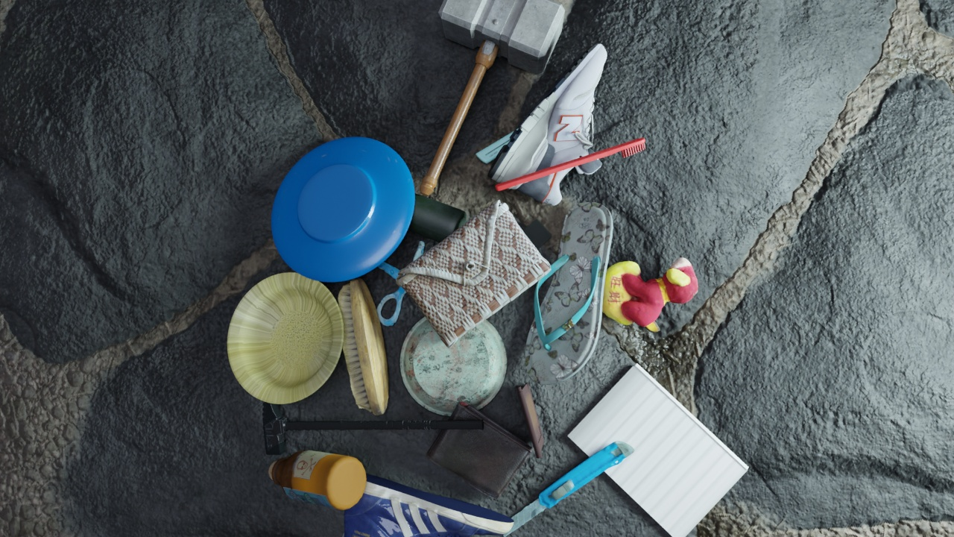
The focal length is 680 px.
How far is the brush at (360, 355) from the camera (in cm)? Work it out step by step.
Edge pixels: (353, 280), (375, 415)
Real span across the line of sight ~ 19.4 cm
Span in pixels = sqrt((375 - 353)**2 + (415 - 280)**2) = 137 px
Distance from the camera = focal length * real span / span in pixels = 680 * 19.4 / 137 = 96.3 cm
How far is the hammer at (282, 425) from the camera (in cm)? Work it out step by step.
Edge pixels: (262, 428), (484, 428)
Real span across the line of sight ~ 30.6 cm
Span in pixels = 484 - 262 = 222 px
Distance from the camera = focal length * real span / span in pixels = 680 * 30.6 / 222 = 93.7 cm
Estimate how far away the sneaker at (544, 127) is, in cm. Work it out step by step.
Edge pixels: (606, 53), (489, 176)
Real span across the line of sight ~ 24.1 cm
Span in pixels = sqrt((606 - 489)**2 + (176 - 53)**2) = 170 px
Distance from the camera = focal length * real span / span in pixels = 680 * 24.1 / 170 = 96.4 cm
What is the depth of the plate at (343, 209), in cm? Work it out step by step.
Edge pixels: (343, 138), (343, 281)
Real span across the line of sight ~ 20.5 cm
Span in pixels = 281 - 138 = 143 px
Distance from the camera = focal length * real span / span in pixels = 680 * 20.5 / 143 = 97.5 cm
